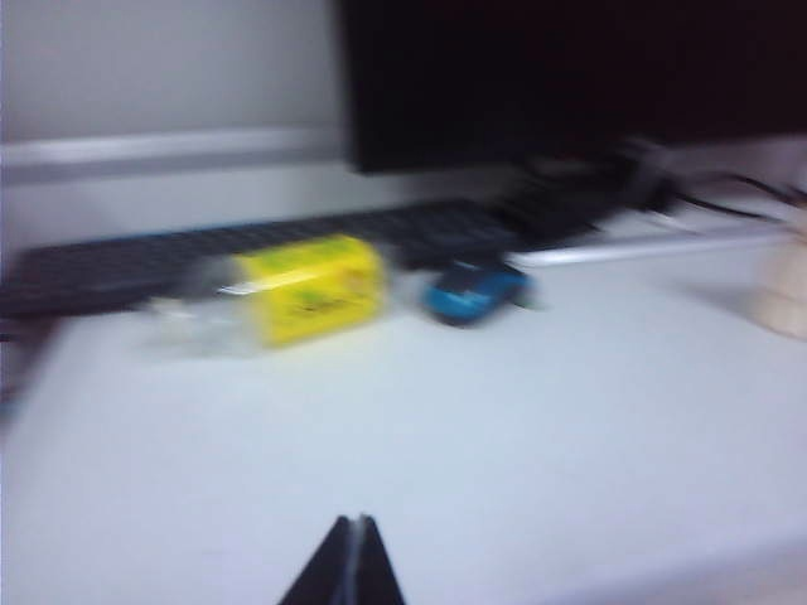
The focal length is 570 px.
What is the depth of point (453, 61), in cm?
47.3
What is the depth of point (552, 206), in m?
0.567
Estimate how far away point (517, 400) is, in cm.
33.7
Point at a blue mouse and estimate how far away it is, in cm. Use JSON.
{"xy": [472, 289], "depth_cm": 40.9}
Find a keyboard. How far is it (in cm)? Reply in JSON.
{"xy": [98, 276], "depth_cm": 46.4}
